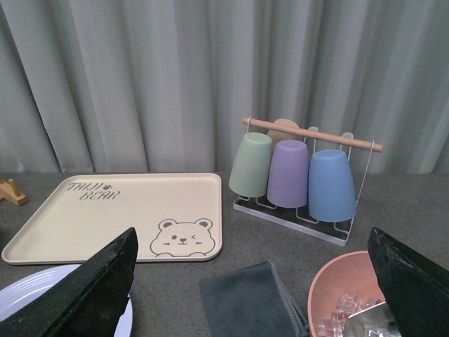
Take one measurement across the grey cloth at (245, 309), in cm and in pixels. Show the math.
Physical size ≈ 12.3 cm
Endpoints: (207, 321), (291, 297)
Apparent size = √((291 − 207)² + (321 − 297)²) = 87 px
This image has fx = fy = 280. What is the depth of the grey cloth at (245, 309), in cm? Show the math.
Distance from the camera = focal length × physical size / apparent size = 280 × 12.3 / 87 = 39.6 cm
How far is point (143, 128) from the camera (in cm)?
68.1
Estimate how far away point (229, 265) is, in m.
0.46
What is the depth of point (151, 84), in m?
0.62
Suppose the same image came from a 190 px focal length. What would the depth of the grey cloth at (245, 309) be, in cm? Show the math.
Distance from the camera = focal length × physical size / apparent size = 190 × 12.3 / 87 = 26.9 cm
